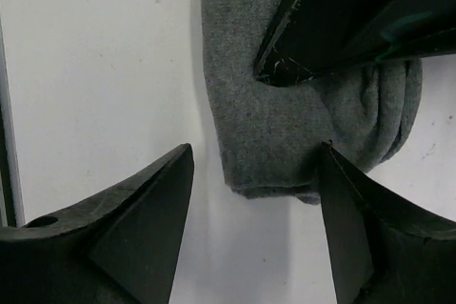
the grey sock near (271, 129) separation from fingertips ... 1.3 cm
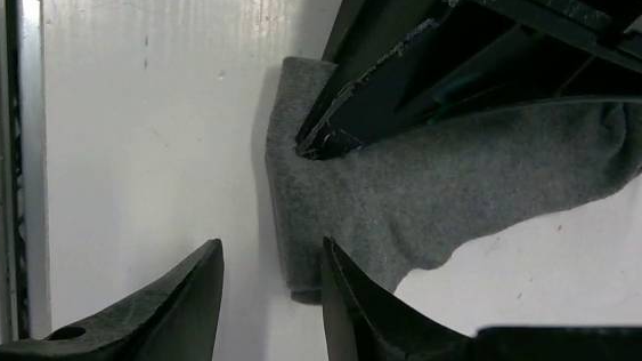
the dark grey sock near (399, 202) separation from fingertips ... 7.1 cm
